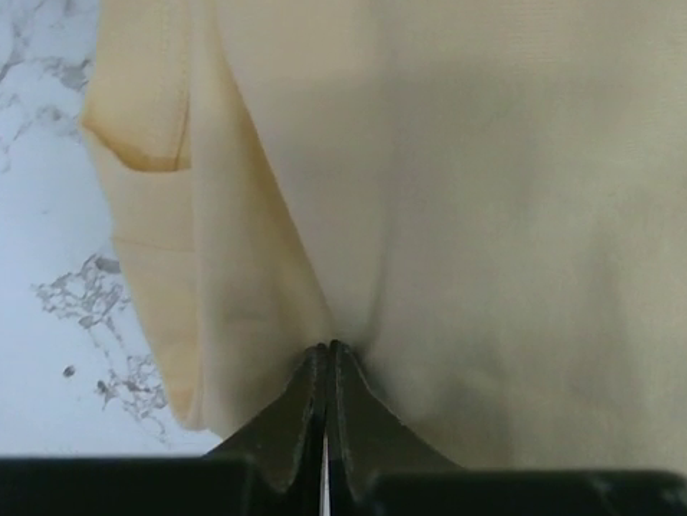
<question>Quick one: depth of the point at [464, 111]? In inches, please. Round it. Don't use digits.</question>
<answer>five inches</answer>
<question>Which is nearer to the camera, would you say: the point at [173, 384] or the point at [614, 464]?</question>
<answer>the point at [614, 464]</answer>
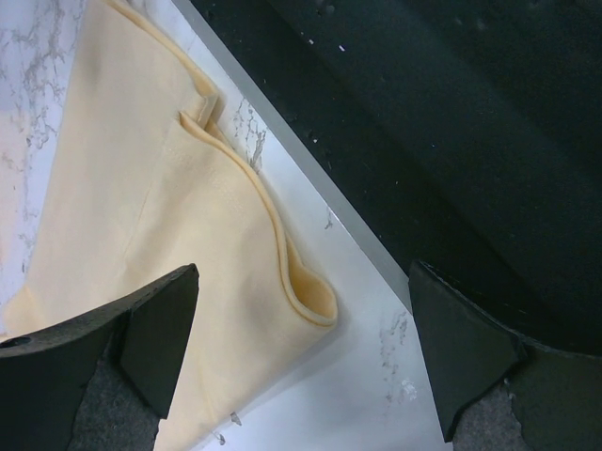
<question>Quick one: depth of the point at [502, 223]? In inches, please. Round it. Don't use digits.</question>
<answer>five inches</answer>
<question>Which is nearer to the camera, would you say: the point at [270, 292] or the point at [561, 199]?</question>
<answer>the point at [561, 199]</answer>
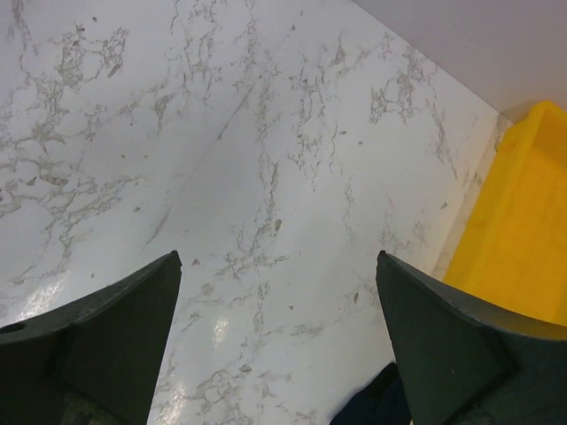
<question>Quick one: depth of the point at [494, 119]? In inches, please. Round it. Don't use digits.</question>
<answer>twenty inches</answer>
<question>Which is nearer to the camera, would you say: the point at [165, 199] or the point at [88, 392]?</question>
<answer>the point at [88, 392]</answer>
